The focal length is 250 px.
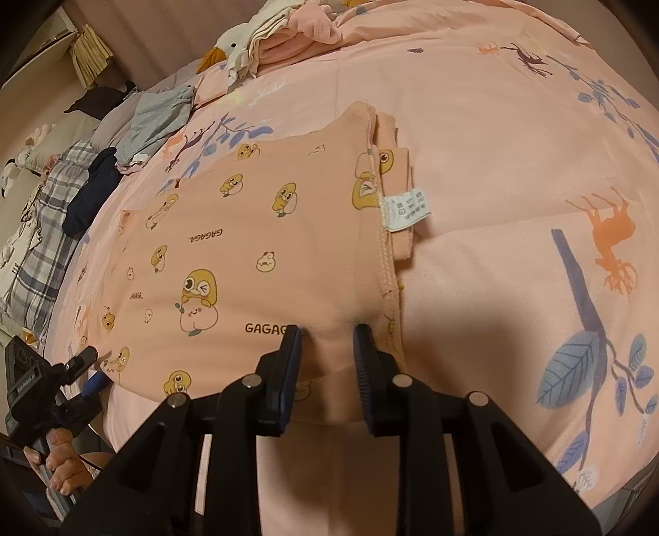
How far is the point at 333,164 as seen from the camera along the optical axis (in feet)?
0.49

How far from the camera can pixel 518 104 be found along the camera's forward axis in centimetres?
14.9

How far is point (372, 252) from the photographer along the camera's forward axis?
113 millimetres

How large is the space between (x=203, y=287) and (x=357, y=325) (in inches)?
4.20

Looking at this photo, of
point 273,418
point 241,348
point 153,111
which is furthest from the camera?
point 153,111

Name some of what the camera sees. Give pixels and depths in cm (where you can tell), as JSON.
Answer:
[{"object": "pink bedspread", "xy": [515, 136], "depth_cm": 13.4}, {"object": "folded peach garment", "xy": [255, 248], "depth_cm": 15.2}, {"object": "goose toy", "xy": [231, 45]}]

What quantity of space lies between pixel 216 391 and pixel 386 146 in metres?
0.18

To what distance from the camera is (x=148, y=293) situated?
0.574 feet

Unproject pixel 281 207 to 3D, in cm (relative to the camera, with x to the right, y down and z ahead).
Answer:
(-3.2, -4.1, 16.0)

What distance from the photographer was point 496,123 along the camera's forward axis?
146mm

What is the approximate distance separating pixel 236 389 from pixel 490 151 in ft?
0.64

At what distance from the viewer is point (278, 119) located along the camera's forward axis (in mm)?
265

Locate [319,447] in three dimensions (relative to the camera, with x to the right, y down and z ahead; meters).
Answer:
(-0.005, 0.082, 0.097)

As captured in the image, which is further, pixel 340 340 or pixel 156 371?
pixel 156 371

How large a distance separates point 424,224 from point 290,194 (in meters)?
0.09

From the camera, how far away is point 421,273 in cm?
11.8

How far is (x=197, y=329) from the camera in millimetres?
144

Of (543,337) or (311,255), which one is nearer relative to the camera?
(543,337)
